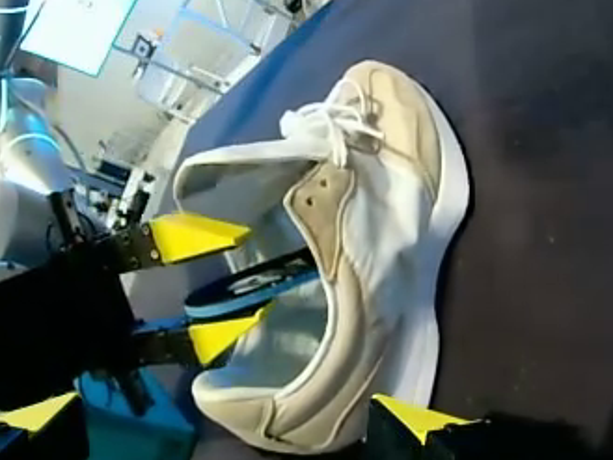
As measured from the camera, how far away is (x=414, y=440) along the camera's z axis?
0.262 ft

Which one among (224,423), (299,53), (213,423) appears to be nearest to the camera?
(224,423)

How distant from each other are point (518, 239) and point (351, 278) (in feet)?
0.336

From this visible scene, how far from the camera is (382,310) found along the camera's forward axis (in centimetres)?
19.0

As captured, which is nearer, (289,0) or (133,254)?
(133,254)

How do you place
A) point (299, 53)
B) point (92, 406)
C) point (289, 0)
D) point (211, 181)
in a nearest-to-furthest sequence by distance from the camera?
point (211, 181) < point (92, 406) < point (299, 53) < point (289, 0)

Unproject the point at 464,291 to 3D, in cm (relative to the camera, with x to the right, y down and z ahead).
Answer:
(9.4, 3.4, 21.7)

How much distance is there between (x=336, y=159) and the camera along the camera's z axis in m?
0.201

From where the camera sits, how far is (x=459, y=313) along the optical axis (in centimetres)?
21.4

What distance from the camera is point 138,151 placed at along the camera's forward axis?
4.828m

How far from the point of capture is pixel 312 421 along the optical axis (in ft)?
0.566

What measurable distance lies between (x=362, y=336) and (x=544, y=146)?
155 millimetres

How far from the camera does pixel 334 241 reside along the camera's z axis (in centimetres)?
18.6

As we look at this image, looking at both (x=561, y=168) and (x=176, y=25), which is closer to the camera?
(x=561, y=168)

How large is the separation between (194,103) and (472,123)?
4.061 metres

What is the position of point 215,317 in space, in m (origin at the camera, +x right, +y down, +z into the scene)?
(-0.041, 0.040, 0.173)

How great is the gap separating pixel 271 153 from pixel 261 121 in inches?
17.19

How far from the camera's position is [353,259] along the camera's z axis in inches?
7.34

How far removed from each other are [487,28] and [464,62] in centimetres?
3.7

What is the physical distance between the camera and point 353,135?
0.735 ft

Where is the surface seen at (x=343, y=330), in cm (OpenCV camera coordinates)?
(1.8, 4.5, 17.6)

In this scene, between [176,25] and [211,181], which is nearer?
[211,181]

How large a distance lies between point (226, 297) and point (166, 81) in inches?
156.04
